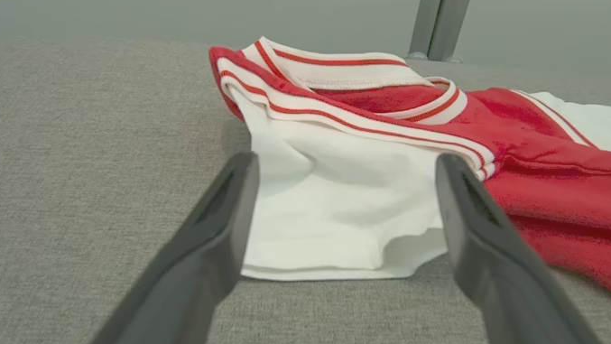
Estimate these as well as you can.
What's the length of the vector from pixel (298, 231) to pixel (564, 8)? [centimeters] 65.8
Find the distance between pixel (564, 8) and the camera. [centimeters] 64.1
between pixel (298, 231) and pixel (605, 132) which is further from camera pixel (605, 132)
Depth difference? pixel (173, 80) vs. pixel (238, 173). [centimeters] 22.9
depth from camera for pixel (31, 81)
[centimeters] 31.5
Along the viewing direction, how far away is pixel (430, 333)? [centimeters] 18.3
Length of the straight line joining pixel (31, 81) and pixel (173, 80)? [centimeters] 9.8
